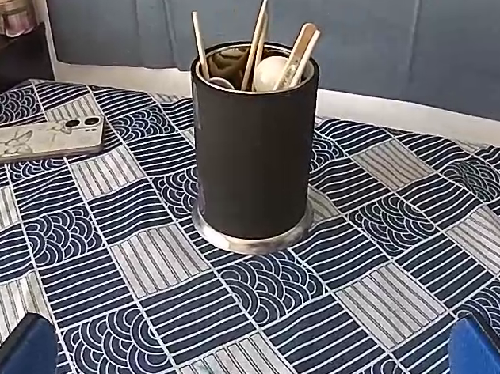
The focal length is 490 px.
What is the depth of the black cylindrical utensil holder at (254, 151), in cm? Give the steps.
Actual size ≈ 9.8 cm
Edges: (197, 155), (311, 157)
Size in pixels = √((311 - 197)² + (157 - 155)²) = 114 px
Depth = focal length × actual size / size in pixels = 490 × 9.8 / 114 = 42.1 cm
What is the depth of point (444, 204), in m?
0.503
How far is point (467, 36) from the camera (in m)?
0.570
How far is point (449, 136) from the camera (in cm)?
63.5
